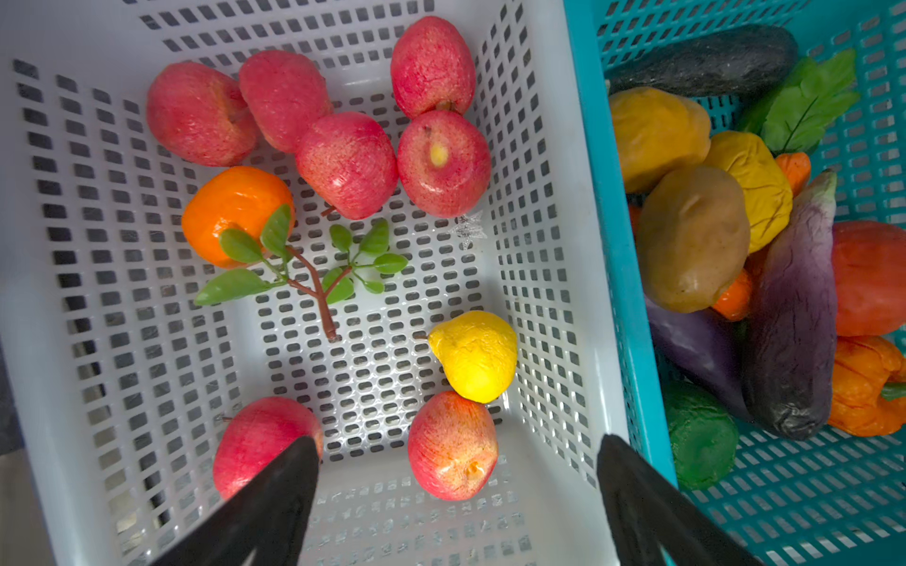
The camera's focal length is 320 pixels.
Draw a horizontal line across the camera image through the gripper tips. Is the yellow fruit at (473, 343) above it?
Yes.
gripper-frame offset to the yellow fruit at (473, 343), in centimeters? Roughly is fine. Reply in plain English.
Using the gripper's own axes, the move from the fingertips to the yellow fruit at (473, 343) is 1 cm right, 4 cm down and 10 cm forward.
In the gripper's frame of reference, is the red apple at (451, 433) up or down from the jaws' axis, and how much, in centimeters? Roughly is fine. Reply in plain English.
For the arm to point straight at the red apple at (451, 433), its up/down shift in the end effector's frame is 8 cm down.
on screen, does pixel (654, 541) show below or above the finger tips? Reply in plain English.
In the photo, pixel (654, 541) is below the finger tips.
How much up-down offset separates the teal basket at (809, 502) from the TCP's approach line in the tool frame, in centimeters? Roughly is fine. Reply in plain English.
Looking through the wrist camera, the vertical separation between the gripper's forward line and the teal basket is 13 cm down.
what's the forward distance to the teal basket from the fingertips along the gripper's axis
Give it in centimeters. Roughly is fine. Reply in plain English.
The gripper's remaining advance to be level with the teal basket is 6 cm.
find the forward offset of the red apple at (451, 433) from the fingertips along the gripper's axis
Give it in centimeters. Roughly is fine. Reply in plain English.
Moving straight along its axis, the tool tip reaches the level of the red apple at (451, 433) after 7 cm.
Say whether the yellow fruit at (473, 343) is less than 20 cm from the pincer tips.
yes
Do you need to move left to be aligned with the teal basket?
no
